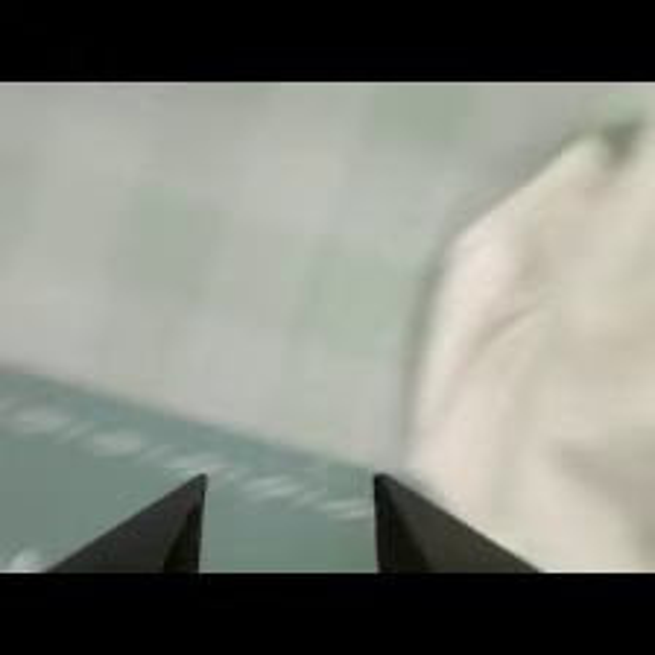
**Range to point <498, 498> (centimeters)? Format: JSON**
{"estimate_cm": 30.6}

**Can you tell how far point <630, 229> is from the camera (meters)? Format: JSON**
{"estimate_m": 0.285}

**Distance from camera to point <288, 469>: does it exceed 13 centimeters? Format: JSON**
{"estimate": true}

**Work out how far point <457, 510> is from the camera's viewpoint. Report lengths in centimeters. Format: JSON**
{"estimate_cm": 30.5}

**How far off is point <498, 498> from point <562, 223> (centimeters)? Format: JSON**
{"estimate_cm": 12.4}

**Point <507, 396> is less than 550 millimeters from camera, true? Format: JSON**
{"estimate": true}

